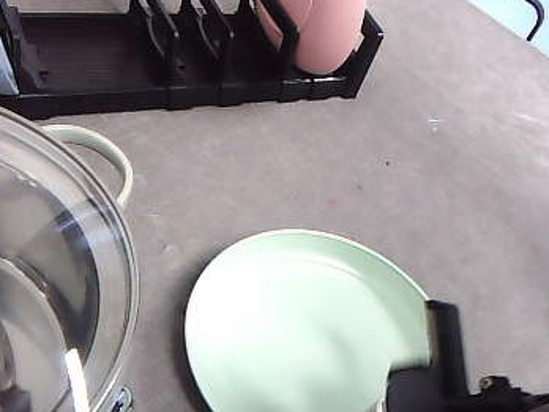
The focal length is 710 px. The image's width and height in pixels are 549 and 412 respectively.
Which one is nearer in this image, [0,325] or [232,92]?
[0,325]

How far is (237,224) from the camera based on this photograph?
0.581 m

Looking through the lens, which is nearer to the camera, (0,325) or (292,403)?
(0,325)

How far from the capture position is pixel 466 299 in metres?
0.593

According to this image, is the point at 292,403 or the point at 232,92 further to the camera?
the point at 232,92

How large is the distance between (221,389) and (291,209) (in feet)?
0.618

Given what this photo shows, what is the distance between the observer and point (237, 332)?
50.8 cm

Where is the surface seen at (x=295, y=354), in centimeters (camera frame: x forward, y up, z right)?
(50.7, -10.6, 1.5)

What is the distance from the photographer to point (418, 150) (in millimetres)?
714

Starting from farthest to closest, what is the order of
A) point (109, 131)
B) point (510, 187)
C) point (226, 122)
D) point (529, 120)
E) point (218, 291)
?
1. point (529, 120)
2. point (510, 187)
3. point (226, 122)
4. point (109, 131)
5. point (218, 291)

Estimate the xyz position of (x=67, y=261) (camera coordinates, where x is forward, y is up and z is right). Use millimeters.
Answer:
(399, -30, -114)

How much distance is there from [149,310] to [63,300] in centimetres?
9.2

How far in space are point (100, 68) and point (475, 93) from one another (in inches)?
16.47

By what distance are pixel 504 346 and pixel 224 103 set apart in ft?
1.079

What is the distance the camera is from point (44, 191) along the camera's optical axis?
0.392m

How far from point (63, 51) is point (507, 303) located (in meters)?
0.447

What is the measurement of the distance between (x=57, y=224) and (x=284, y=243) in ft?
0.686

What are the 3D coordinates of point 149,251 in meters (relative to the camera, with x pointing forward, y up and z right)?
(0.539, -0.034, -0.093)

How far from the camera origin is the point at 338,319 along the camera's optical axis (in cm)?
54.0

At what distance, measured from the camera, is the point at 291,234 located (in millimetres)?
561

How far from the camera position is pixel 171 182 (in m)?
0.592

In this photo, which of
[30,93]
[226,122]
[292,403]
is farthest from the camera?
[226,122]

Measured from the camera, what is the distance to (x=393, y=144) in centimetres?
70.9
